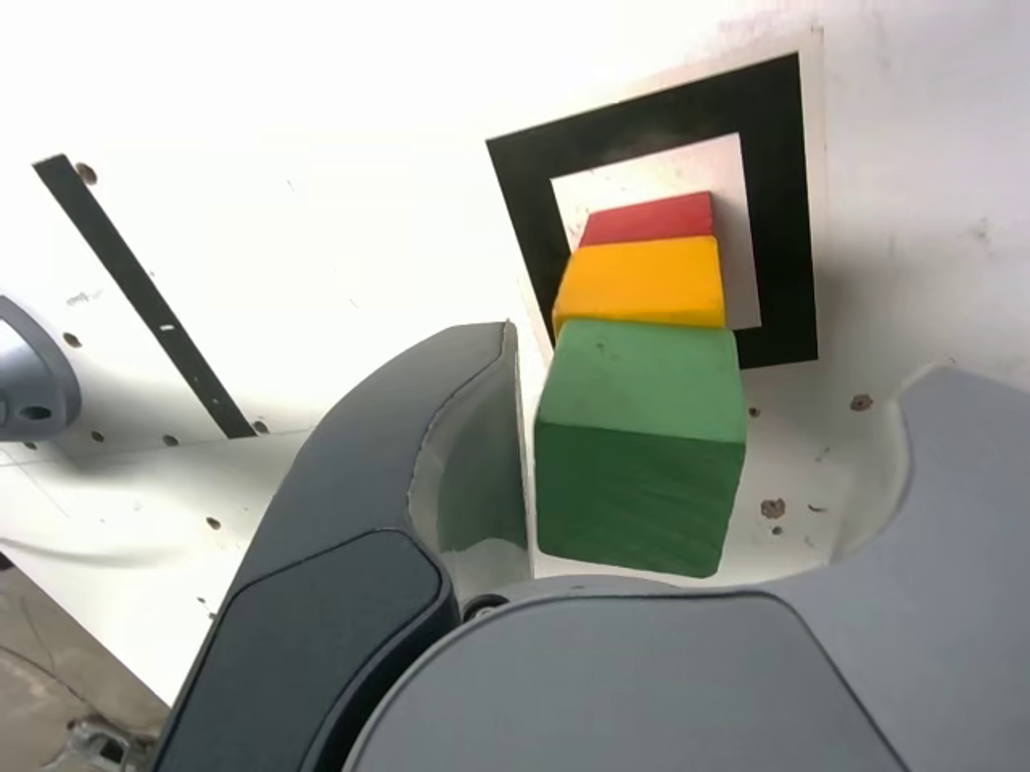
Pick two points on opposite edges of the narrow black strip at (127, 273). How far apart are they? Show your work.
Real span ≈ 14.9 cm
Edges: (47, 159), (243, 436)
Span in pixels = √((243 − 47)² + (436 − 159)²) = 339 px
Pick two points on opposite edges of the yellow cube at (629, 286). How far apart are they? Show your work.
Real span ≈ 4.0 cm
Edges: (559, 290), (719, 281)
Span in pixels = √((719 − 559)² + (290 − 281)²) = 160 px
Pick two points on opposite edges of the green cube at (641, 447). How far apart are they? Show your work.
Real span ≈ 3.8 cm
Edges: (535, 440), (744, 455)
Span in pixels = √((744 − 535)² + (455 − 440)²) = 210 px
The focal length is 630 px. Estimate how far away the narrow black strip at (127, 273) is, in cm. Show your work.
Depth = focal length × real span / span in pixels = 630 × 14.9 / 339 = 27.7 cm
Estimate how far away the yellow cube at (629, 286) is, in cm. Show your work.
Depth = focal length × real span / span in pixels = 630 × 4.0 / 160 = 15.8 cm
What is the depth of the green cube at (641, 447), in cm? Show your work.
Depth = focal length × real span / span in pixels = 630 × 3.8 / 210 = 11.4 cm
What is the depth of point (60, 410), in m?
0.333
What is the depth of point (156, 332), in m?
0.299
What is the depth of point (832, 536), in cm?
28.2
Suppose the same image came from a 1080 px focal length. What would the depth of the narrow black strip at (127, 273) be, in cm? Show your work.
Depth = focal length × real span / span in pixels = 1080 × 14.9 / 339 = 47.5 cm
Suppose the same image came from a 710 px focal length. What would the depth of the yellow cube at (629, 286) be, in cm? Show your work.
Depth = focal length × real span / span in pixels = 710 × 4.0 / 160 = 17.8 cm
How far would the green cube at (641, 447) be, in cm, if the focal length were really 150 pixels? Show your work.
Depth = focal length × real span / span in pixels = 150 × 3.8 / 210 = 2.7 cm
